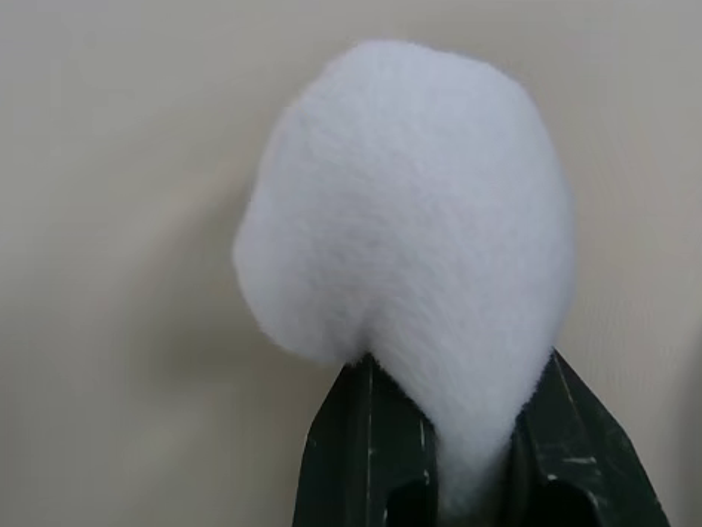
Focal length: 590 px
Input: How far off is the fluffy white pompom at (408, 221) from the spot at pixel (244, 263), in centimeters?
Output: ~2.2 centimeters
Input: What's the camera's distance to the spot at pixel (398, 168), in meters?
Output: ~0.064 meters
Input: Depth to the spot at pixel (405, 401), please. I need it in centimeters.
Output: ~6.5 centimeters
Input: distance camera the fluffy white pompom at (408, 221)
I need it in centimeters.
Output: ~6.3 centimeters
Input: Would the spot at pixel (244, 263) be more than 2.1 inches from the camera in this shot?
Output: Yes
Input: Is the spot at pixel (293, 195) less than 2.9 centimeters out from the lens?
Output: No
